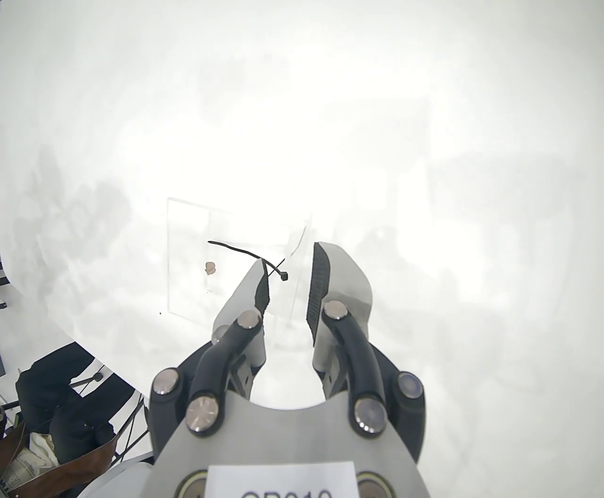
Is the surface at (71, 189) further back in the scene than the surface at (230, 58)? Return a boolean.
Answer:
true
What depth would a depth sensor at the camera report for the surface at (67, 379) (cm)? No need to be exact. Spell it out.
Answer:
seventy-seven centimetres
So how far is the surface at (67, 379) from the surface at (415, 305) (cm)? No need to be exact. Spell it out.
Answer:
one hundred eighteen centimetres
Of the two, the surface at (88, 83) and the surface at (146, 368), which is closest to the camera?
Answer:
the surface at (88, 83)
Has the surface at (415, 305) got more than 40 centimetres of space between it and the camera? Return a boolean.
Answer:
false
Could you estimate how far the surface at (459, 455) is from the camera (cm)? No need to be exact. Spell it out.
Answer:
nineteen centimetres
